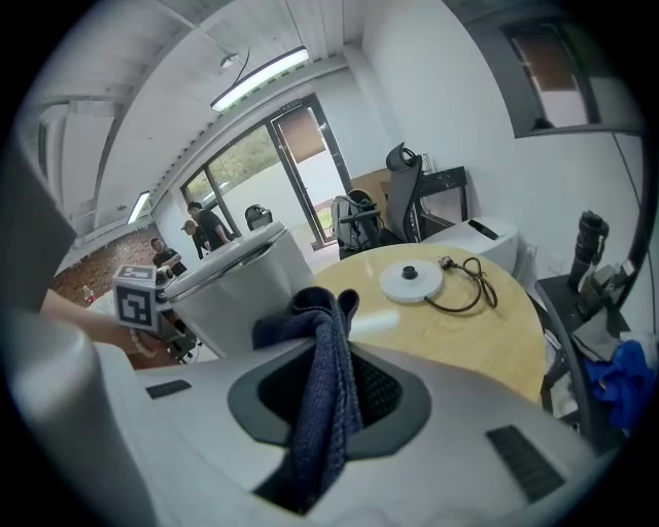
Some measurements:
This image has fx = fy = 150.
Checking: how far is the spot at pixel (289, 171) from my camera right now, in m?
2.404
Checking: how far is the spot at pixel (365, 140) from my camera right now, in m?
1.876
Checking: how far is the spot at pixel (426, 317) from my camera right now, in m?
0.240
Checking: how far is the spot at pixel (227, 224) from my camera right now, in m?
2.928
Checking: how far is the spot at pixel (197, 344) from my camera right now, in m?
1.616
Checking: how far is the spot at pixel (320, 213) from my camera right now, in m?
2.761
